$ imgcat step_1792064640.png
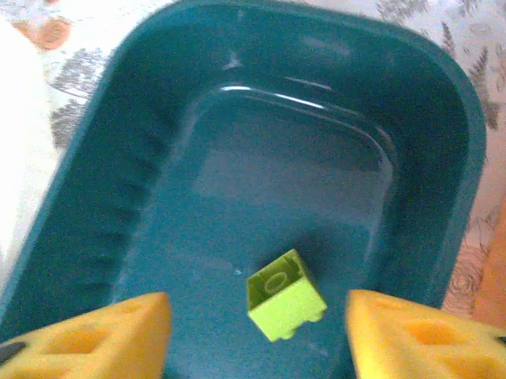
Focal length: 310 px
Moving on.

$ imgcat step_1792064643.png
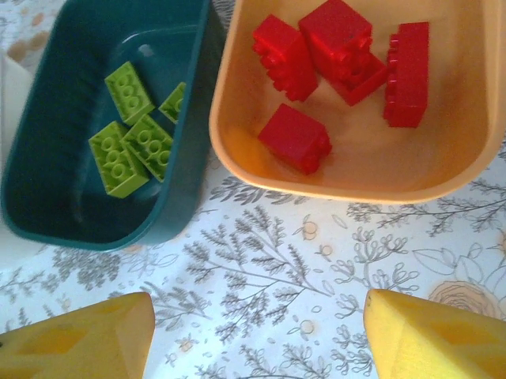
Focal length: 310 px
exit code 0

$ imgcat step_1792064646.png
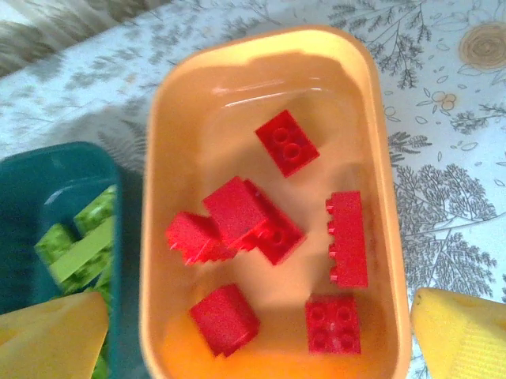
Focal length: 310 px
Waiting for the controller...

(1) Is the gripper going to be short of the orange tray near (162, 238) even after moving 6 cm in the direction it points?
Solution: Yes.
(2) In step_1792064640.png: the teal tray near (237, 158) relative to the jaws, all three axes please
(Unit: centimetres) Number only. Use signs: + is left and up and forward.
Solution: (+1.1, +0.8, +11.1)
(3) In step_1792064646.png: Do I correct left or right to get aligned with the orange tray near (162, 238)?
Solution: left
